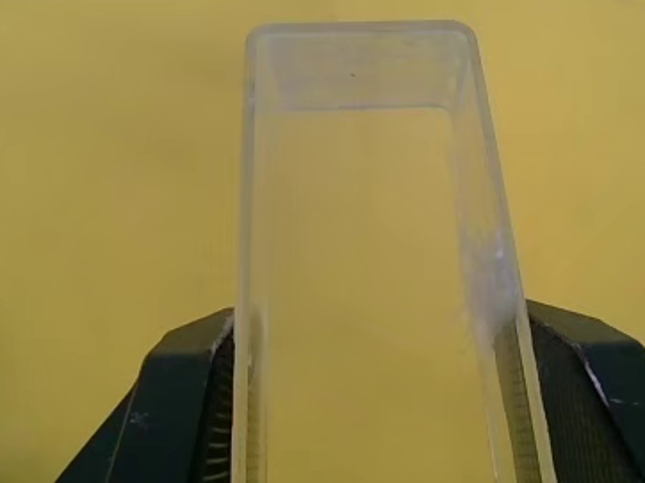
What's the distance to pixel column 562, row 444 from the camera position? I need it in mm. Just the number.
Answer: 75
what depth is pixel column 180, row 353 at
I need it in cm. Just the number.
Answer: 7.5
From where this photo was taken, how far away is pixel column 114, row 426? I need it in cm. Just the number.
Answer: 6.6
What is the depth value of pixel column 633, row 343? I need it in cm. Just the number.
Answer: 7.5
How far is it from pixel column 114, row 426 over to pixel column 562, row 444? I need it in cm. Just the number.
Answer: 4.7
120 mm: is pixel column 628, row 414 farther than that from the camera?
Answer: No.
